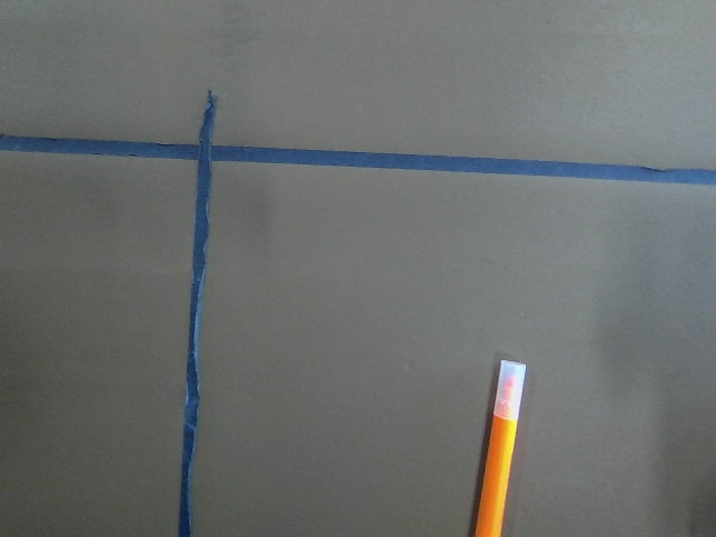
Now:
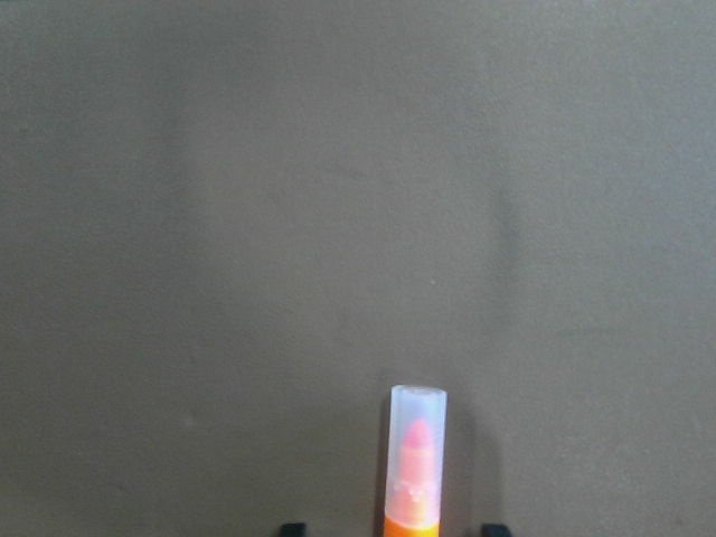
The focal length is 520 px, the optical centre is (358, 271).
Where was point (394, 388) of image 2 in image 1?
[502, 361]
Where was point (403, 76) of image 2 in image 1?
[517, 219]
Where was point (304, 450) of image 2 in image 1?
[458, 384]
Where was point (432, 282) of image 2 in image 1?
[522, 315]
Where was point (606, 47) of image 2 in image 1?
[611, 213]
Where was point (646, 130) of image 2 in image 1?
[625, 254]
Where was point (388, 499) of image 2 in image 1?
[496, 407]
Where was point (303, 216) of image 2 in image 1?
[466, 280]
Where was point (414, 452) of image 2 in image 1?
[510, 388]
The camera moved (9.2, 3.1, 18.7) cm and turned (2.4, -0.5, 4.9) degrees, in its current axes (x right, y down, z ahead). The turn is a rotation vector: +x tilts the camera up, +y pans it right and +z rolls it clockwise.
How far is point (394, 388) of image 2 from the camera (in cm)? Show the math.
Same point in image 1: (502, 361)
Lens distortion: small
With the camera's turn undone = (502, 361) rotated by (-2.4, 0.5, -4.9) degrees = (516, 371)
Parallax in x = 516 - 394 = 122 px
Pixels from centre = 516 - 358 = 158 px
Depth = (focal length · move right - pixels from centre · move ahead) / parallax = (520 · 9.2 - 158 · 18.7) / 122 = (4784 - 2954.6) / 122 = 1829.4 / 122 = 15.0 cm
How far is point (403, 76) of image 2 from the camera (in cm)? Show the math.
Same point in image 1: (517, 219)
Lens distortion: small
With the camera's turn undone = (517, 219) rotated by (-2.4, 0.5, -4.9) degrees = (517, 227)
Parallax in y = 227 - 76 = 151 px
Pixels from centre = 227 - 271 = -44 px
Depth = (focal length · move down - pixels from centre · move ahead) / parallax = (520 · 3.1 - (-44) · 18.7) / 151 = (1612 - (-822.8)) / 151 = 2434.8 / 151 = 16.1 cm
